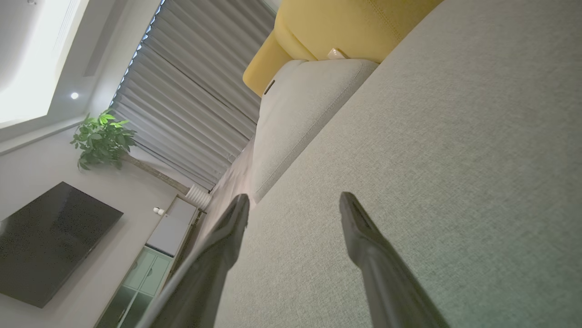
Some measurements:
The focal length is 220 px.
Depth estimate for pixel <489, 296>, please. 0.12 m
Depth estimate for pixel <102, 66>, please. 3.25 m
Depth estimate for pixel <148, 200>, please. 3.21 m
